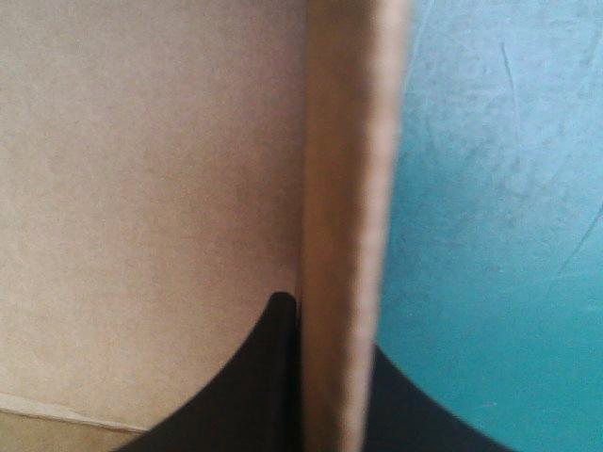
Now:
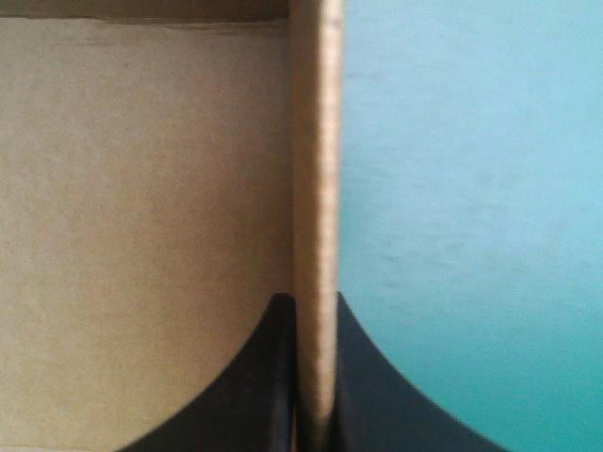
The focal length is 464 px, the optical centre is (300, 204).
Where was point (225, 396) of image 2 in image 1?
on the gripper
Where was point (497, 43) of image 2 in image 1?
out of view
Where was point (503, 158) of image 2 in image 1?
out of view
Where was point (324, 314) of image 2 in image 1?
moved
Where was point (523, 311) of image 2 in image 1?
out of view
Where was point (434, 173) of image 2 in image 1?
out of view
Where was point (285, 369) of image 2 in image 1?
on the gripper
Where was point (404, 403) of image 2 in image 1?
on the gripper
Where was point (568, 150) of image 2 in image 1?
out of view
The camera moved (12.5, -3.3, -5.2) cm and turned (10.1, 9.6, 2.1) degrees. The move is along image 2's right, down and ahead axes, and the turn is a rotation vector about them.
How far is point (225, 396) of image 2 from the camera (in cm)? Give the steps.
Same point in image 1: it moves with the camera, so can't triangulate
Estimated depth ≈ 7.4 cm
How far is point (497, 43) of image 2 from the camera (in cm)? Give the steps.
Same point in image 1: out of view, so can't triangulate
Estimated depth ≈ 19.5 cm
